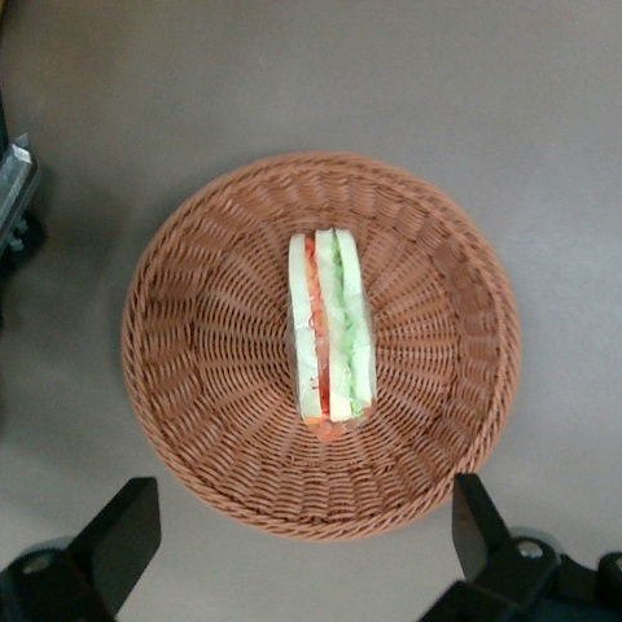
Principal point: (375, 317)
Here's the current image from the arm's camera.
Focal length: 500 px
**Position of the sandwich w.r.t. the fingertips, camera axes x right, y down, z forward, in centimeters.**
(-1.8, -4.4, 16.2)

